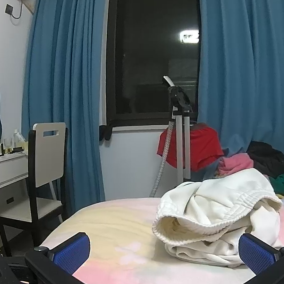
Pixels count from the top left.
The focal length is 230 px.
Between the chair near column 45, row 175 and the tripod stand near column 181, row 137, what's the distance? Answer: 0.86 metres
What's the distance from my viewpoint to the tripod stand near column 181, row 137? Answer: 1.36 metres
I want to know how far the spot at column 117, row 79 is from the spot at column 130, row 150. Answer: 0.65 metres
